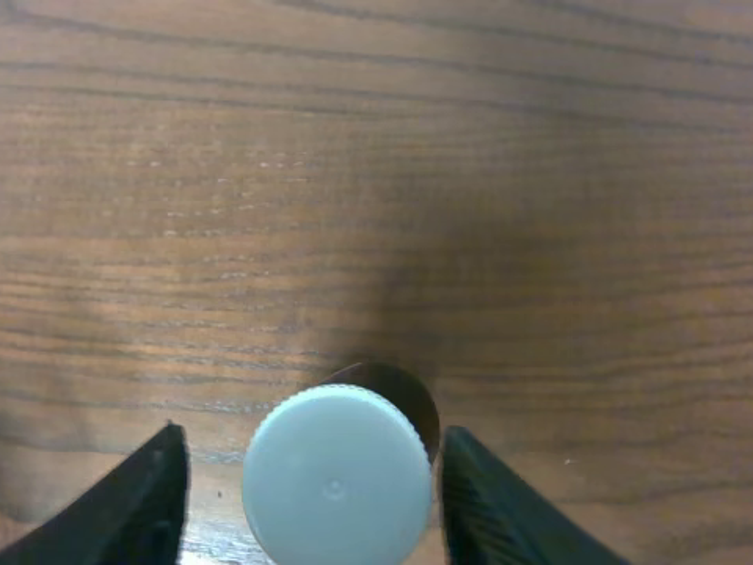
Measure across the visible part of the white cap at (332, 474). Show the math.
Actual size ≈ 2.8 cm
Endpoints: (243, 474), (430, 474)
Size in the image = 430 - 243 = 187 px
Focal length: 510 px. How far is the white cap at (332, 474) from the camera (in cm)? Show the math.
Distance from the camera = focal length · actual size / size in the image = 510 · 2.8 / 187 = 7.6 cm
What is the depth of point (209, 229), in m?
0.207
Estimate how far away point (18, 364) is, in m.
0.201
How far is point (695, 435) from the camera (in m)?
0.174
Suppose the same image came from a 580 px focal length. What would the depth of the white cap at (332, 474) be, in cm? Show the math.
Distance from the camera = focal length · actual size / size in the image = 580 · 2.8 / 187 = 8.7 cm
